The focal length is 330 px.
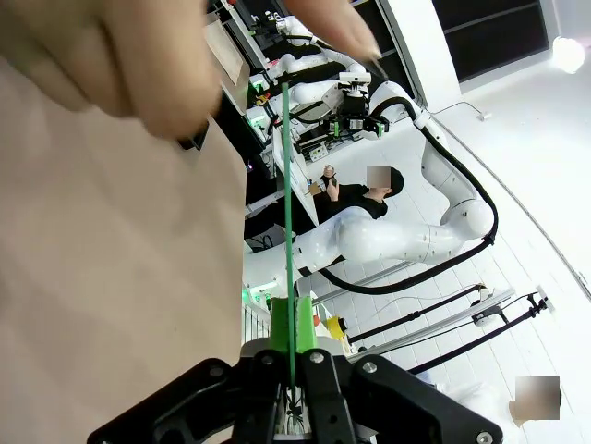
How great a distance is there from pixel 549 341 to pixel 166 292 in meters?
2.597

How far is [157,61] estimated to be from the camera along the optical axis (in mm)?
83

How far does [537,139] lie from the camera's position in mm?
3061

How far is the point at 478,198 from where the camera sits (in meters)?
0.801

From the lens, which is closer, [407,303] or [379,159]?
[407,303]

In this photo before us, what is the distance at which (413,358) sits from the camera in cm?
222.1

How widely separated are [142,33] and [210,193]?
1.864 feet

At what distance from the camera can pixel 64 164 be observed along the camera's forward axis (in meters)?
0.307

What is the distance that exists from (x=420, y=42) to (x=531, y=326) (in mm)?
3866

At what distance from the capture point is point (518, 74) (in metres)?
3.920

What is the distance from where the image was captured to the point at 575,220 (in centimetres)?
226.3

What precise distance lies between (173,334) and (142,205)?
0.576ft

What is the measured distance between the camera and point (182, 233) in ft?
1.601

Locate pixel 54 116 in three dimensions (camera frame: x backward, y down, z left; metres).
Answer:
(-0.309, -0.131, 0.284)

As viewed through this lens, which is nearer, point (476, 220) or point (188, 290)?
point (188, 290)

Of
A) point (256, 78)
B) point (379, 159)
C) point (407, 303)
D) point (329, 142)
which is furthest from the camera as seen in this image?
point (329, 142)

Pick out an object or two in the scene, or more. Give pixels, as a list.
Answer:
- PCB (289, 214)

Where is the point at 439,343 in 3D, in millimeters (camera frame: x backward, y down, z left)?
(-2195, 847, -1050)
